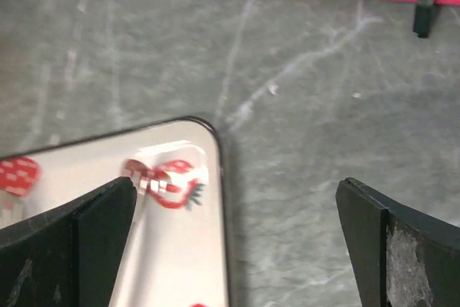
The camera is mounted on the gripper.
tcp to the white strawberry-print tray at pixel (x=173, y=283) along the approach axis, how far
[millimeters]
16 millimeters forward.

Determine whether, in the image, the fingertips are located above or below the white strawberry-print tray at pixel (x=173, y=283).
In the image, the fingertips are above the white strawberry-print tray at pixel (x=173, y=283).

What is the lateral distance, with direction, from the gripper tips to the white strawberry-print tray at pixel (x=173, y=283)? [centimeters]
It comes to 5.9 centimeters to the left.

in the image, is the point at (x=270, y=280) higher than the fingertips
No.

